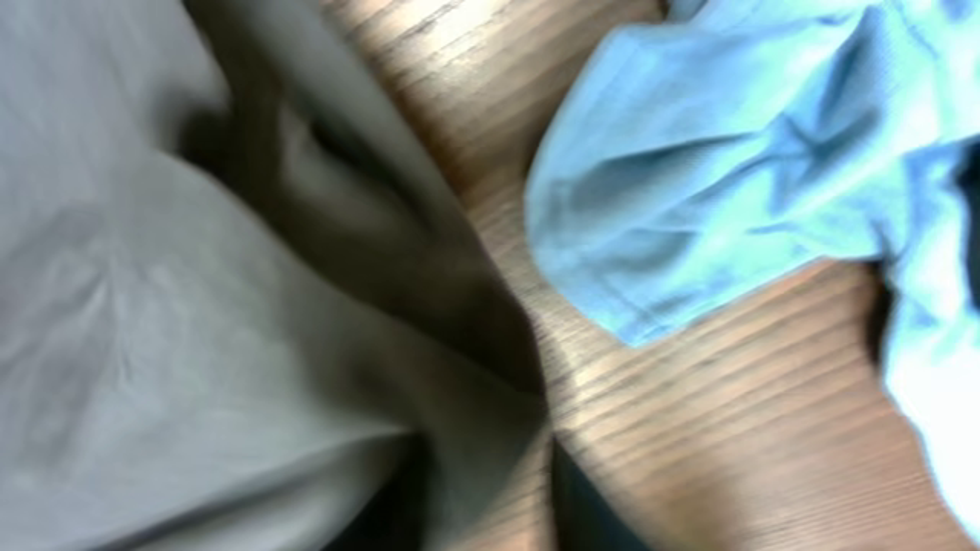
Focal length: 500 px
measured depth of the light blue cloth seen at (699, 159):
5.7 inches
